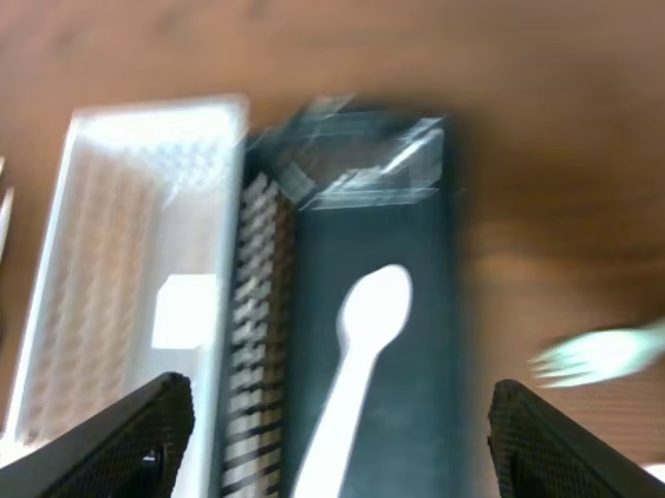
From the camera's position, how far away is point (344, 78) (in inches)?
13.81

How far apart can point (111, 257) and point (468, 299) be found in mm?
245

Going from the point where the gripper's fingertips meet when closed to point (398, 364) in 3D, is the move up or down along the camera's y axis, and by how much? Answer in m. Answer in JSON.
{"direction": "down", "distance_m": 0.039}

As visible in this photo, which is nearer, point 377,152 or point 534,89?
point 377,152

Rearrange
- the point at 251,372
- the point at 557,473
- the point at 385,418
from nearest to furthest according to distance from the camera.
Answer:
the point at 557,473, the point at 251,372, the point at 385,418

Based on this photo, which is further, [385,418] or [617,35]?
[617,35]

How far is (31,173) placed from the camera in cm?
40.6

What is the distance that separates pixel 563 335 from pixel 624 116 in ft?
0.497

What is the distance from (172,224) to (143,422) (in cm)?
29.6

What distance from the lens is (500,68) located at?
0.322 meters

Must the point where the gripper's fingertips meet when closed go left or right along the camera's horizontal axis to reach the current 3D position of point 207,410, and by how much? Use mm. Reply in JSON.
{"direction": "left", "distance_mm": 63}

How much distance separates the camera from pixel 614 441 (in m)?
0.253

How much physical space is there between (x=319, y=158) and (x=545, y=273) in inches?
6.29

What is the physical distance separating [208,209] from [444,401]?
0.220 metres

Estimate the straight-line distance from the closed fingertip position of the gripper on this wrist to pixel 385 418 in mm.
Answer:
201

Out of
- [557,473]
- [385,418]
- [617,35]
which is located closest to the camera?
[557,473]

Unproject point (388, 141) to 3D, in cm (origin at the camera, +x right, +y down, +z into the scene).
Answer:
(3.1, -5.9, 24.7)

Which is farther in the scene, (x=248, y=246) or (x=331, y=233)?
(x=331, y=233)

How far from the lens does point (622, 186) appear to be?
0.930 ft

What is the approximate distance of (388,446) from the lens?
0.906 ft

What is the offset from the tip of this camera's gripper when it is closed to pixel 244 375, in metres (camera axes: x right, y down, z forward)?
(-0.050, 0.036, 0.154)

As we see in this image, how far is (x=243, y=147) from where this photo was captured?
256mm

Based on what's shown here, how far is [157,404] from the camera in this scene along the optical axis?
0.084 m

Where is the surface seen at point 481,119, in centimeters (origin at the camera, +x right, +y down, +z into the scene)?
(10.6, -9.2, 31.6)

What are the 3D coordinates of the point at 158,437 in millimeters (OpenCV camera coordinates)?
(-32, 35, 84)

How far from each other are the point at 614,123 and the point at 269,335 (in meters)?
0.265

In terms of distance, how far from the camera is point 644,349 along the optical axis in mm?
260
